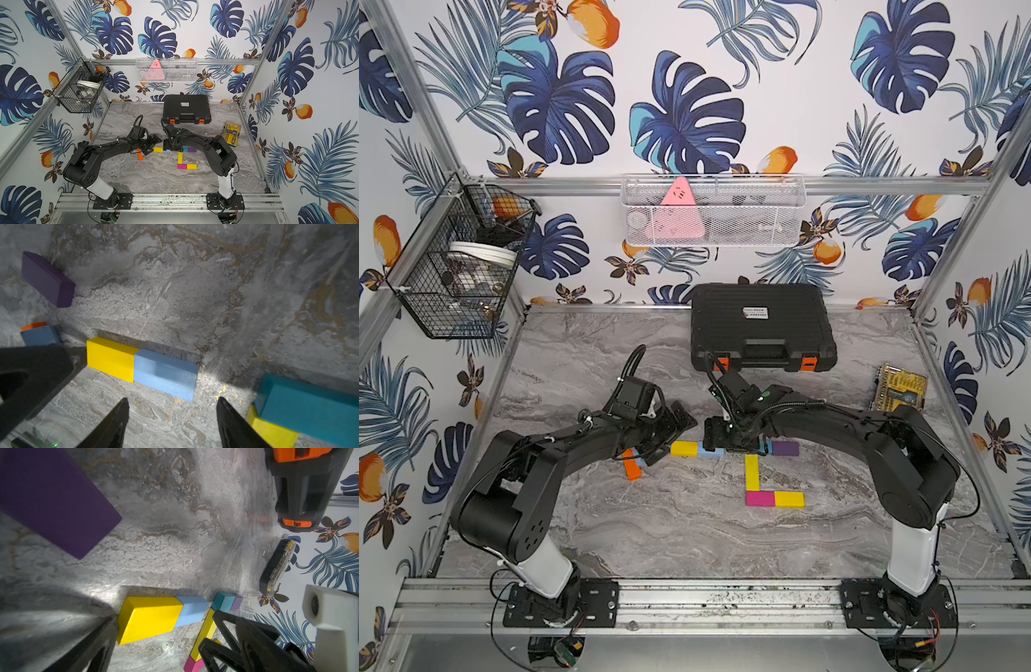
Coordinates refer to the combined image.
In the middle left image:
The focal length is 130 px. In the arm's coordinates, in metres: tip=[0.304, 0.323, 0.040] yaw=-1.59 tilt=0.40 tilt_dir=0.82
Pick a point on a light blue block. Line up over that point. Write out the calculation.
Light blue block: pixel (165, 375)
Spot straight below the gripper: (180, 393)
Error right in the image ≈ -0.013 m
Error up in the image ≈ 0.014 m
Image right, in the arm's axes = (cos(yaw), sin(yaw)) = (cos(-1.59), sin(-1.59)) = (-0.019, -1.000)
Image up, in the arm's axes = (-sin(yaw), cos(yaw)) = (1.000, -0.019)
Move = error right × image right + error up × image up = -0.013 × (-0.019, -1.000) + 0.014 × (1.000, -0.019) = (0.014, 0.013) m
Target = tip + move = (0.304, 0.323) + (0.014, 0.013) = (0.318, 0.336) m
Length of the move = √(0.014² + 0.013²) = 0.019 m
Lined up to begin with (within 0.02 m)? 0.019 < 0.02, so yes
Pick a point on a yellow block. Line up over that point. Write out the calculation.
Yellow block: pixel (110, 357)
Spot straight below the gripper: (180, 393)
Error right in the image ≈ -0.070 m
Error up in the image ≈ 0.022 m
Image right, in the arm's axes = (cos(yaw), sin(yaw)) = (cos(-1.59), sin(-1.59)) = (-0.019, -1.000)
Image up, in the arm's axes = (-sin(yaw), cos(yaw)) = (1.000, -0.019)
Move = error right × image right + error up × image up = -0.070 × (-0.019, -1.000) + 0.022 × (1.000, -0.019) = (0.023, 0.070) m
Target = tip + move = (0.304, 0.323) + (0.023, 0.070) = (0.327, 0.393) m
Length of the move = √(0.023² + 0.070²) = 0.074 m
Lined up to begin with (within 0.02 m)? 0.074 ≥ 0.02, so no
